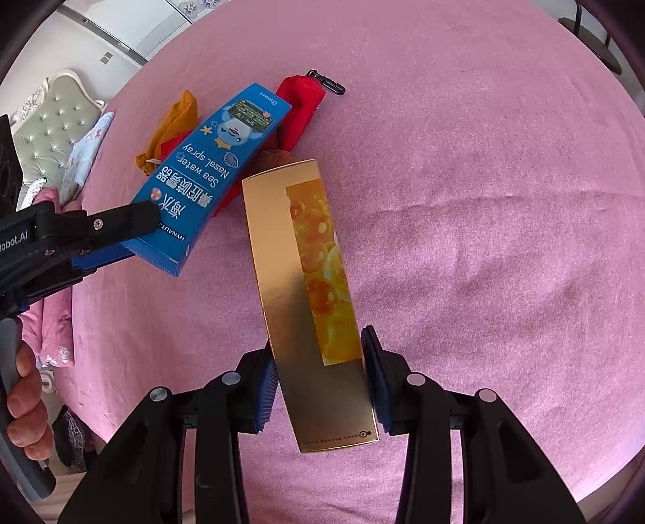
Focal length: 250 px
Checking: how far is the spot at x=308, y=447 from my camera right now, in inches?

3 in

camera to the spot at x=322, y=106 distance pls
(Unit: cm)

22 cm

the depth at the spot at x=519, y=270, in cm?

14 cm

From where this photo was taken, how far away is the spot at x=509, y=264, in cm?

14 cm

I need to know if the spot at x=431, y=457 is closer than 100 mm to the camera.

yes

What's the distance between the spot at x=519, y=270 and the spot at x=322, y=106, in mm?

244 mm

